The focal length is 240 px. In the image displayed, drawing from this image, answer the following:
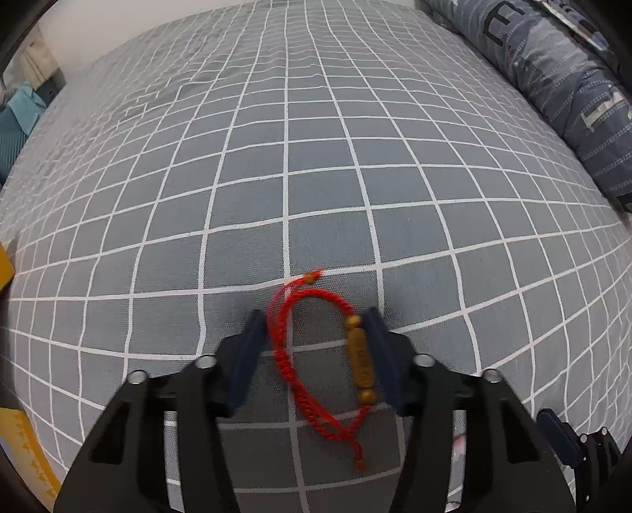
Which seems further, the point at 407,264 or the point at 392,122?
the point at 392,122

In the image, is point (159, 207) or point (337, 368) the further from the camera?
point (159, 207)

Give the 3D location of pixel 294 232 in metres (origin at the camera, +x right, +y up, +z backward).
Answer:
(-0.011, 0.015, -0.134)

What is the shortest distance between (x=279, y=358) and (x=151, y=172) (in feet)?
0.598

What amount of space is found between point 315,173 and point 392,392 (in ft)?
0.445

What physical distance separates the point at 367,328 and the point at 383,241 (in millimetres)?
52

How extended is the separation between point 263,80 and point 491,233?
288 mm

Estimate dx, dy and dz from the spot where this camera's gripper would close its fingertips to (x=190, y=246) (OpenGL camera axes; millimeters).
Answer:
(-73, 43, -1)

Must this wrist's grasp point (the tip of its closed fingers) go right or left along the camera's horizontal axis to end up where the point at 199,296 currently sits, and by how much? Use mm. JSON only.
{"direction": "left", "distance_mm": 61}

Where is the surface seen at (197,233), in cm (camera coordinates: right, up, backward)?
(-7.1, 1.6, -13.5)

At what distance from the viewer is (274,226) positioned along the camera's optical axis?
0.136 meters

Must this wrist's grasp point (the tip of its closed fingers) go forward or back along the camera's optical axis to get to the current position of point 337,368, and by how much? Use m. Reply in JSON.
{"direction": "back", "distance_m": 0.028}

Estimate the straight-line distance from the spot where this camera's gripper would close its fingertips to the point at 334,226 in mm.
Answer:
55

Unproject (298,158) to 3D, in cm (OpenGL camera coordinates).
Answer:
(-1.1, 7.2, -16.3)

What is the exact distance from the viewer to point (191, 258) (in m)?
0.127

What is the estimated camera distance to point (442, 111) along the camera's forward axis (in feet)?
0.687

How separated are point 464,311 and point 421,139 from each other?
149 mm

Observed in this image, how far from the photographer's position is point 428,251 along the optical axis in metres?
0.128

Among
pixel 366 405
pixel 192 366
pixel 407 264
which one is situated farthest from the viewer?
pixel 407 264

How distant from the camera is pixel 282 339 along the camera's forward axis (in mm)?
109

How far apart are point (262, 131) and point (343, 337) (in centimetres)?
16.9

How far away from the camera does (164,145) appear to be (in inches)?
7.09

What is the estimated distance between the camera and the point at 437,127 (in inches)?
7.52

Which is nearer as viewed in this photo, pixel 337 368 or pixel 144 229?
pixel 337 368

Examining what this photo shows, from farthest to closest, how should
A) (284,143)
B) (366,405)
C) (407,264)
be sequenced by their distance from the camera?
1. (284,143)
2. (407,264)
3. (366,405)

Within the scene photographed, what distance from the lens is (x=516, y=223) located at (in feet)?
0.456

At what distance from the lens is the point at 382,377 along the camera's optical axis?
0.080m
